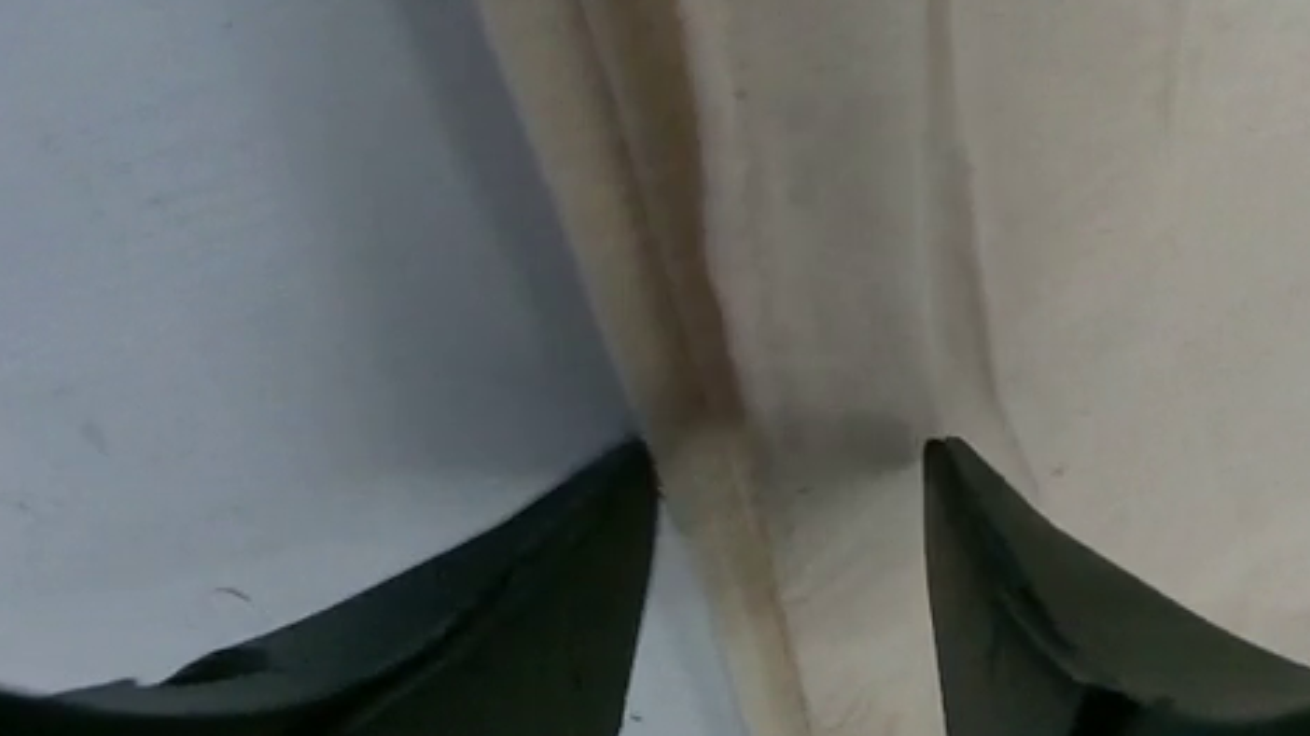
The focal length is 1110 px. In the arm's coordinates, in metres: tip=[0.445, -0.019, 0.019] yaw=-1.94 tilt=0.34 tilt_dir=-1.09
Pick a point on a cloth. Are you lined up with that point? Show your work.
Cloth: pixel (1140, 68)
Going straight down, the gripper lands at: (781, 452)
Error right in the image ≈ 0.042 m
Error up in the image ≈ 0.053 m
Image right, in the arm's axes = (cos(yaw), sin(yaw)) = (cos(-1.94), sin(-1.94)) = (-0.361, -0.933)
Image up, in the arm's axes = (-sin(yaw), cos(yaw)) = (0.933, -0.361)
Move = error right · image right + error up · image up = 0.042 · (-0.361, -0.933) + 0.053 · (0.933, -0.361) = (0.034, -0.058) m
Goal = tip + move = (0.445, -0.019) + (0.034, -0.058) = (0.479, -0.077) m
Length of the move = √(0.034² + (-0.058)²) = 0.067 m
Lined up (within 0.02 m)? 0.067 ≥ 0.02, so no
